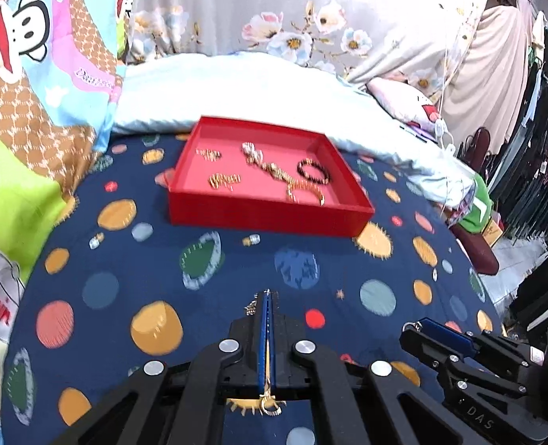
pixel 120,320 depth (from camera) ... 16.8 centimetres.
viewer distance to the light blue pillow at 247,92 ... 60.8 centimetres.
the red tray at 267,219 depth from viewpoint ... 27.2 centimetres.
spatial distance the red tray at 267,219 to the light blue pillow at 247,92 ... 49.7 centimetres.
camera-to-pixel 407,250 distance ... 32.6 centimetres.
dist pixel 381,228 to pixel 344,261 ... 11.1 centimetres.
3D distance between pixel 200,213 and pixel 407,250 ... 29.3 centimetres.
